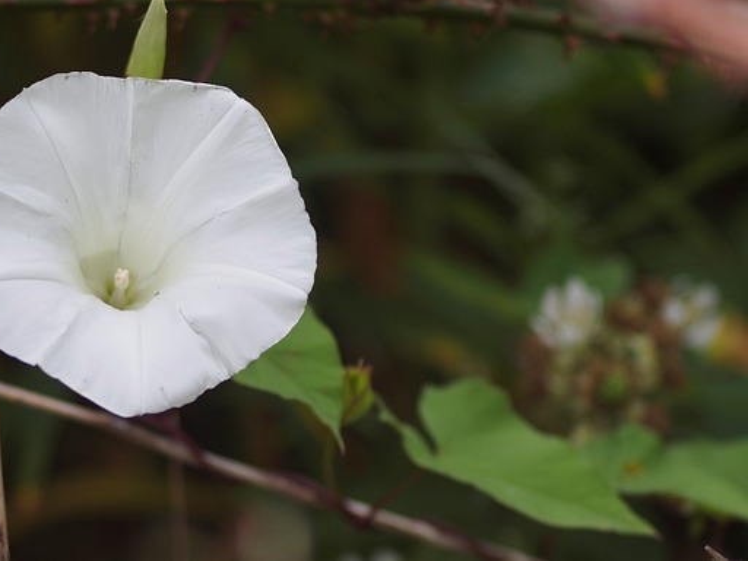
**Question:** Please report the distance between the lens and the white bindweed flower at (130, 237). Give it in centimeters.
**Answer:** About 28.5 cm from the camera.

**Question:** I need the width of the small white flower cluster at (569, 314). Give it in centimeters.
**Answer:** I'd put it at 1.4 cm.

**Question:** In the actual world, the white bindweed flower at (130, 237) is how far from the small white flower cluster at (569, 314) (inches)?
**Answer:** It's about 5.7 in.

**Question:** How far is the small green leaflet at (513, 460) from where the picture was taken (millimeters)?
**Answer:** 322 mm.

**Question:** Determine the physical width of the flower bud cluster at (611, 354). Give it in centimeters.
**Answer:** Maybe 3.7 cm.

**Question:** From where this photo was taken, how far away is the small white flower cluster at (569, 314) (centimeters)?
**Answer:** Its depth is about 40.2 cm.

